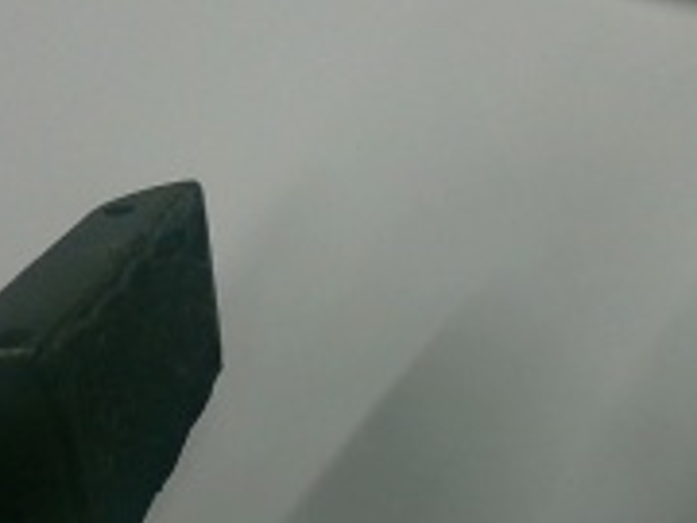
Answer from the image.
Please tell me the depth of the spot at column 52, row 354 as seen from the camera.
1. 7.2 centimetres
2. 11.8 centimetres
1.
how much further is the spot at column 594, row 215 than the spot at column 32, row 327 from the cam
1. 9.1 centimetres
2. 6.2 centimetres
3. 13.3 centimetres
2.
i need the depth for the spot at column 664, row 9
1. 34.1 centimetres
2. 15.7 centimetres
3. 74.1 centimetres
2.
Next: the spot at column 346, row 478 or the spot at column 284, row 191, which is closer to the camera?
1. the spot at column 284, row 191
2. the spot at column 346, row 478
2.
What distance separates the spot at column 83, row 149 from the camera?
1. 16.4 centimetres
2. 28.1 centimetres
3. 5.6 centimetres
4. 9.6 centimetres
1.
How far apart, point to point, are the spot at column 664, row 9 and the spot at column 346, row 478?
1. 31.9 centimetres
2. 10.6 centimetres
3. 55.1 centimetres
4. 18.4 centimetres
2.
